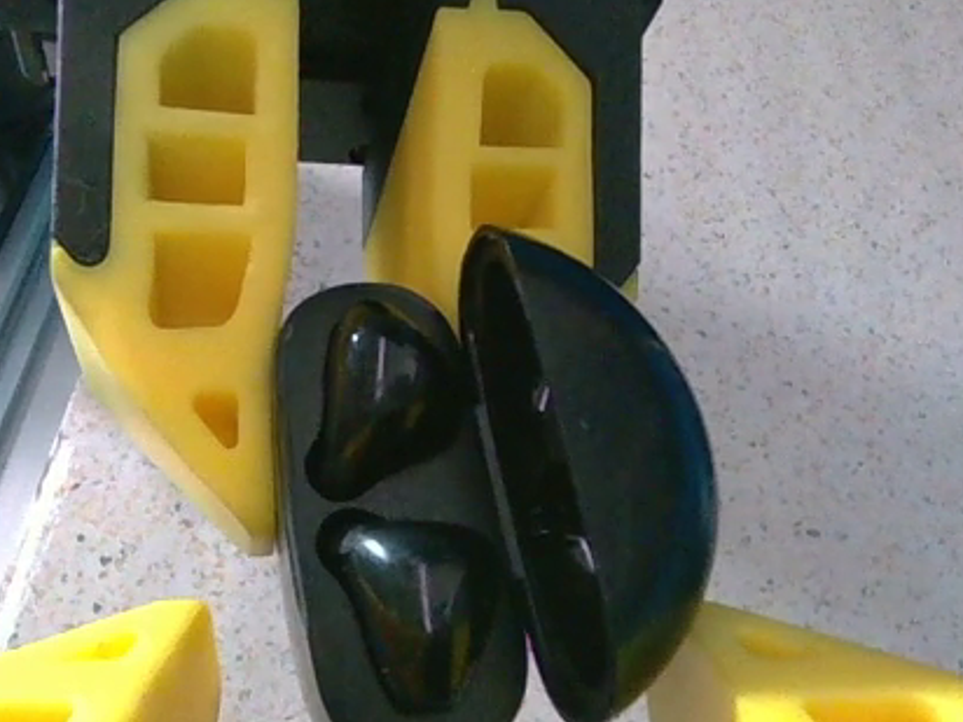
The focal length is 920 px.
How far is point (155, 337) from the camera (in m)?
0.10
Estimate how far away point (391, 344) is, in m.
0.09
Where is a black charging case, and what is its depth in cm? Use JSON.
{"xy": [494, 489], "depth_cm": 9.1}
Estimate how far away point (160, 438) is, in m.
0.10
